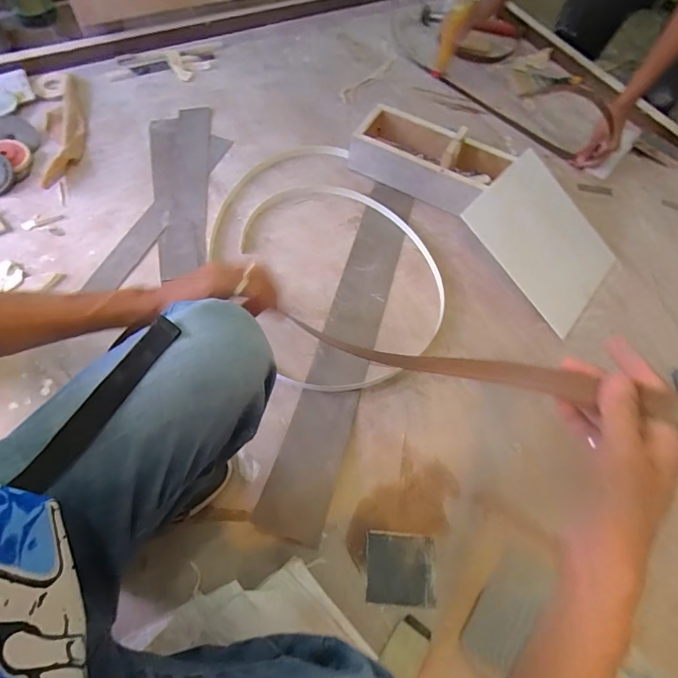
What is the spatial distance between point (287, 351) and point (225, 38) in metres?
1.09

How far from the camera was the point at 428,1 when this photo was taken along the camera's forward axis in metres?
1.64

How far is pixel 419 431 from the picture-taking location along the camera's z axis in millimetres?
714

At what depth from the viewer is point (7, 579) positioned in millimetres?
249

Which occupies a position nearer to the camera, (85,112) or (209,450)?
(209,450)

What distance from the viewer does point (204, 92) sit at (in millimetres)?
1111

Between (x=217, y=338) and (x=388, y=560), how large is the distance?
0.47 metres

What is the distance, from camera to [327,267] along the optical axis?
859 millimetres

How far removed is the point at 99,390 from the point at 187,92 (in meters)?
1.08

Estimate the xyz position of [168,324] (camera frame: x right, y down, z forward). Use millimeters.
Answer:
(-131, -11, 320)

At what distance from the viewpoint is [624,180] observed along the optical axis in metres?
1.09

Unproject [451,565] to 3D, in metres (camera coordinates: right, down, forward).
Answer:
(0.166, 0.334, 0.613)

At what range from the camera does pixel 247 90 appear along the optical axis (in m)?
1.15

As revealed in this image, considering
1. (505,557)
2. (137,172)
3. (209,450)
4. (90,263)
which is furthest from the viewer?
(137,172)

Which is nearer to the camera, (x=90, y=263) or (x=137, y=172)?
(x=90, y=263)

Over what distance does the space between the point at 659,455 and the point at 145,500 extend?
0.39 metres

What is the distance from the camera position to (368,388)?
750mm

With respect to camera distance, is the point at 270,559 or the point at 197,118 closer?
the point at 270,559

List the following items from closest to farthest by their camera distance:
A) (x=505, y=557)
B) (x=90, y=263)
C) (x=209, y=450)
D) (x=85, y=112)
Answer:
(x=209, y=450) → (x=505, y=557) → (x=90, y=263) → (x=85, y=112)

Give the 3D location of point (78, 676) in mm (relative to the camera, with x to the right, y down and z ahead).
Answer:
(-160, 208, 256)

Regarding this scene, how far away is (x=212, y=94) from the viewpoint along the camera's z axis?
1.11 meters

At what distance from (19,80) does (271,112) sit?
2.080 feet

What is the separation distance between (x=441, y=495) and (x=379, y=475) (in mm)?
101
